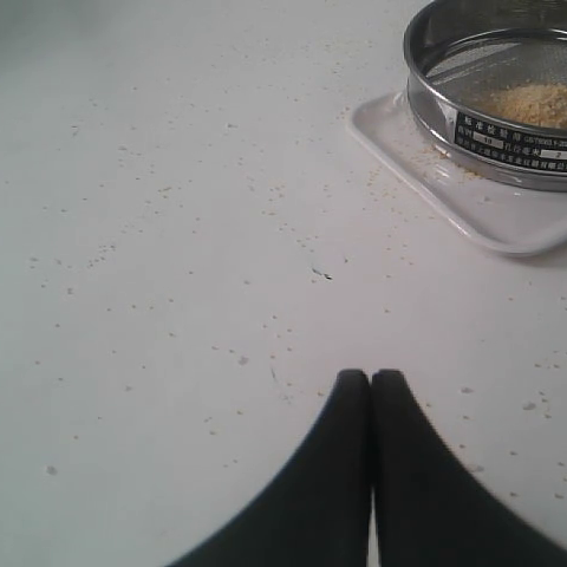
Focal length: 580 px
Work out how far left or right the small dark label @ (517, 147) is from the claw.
right by 9.0 centimetres
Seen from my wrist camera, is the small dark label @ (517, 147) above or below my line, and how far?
up by 1.3 centimetres
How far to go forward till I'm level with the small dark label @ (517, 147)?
24.0 centimetres
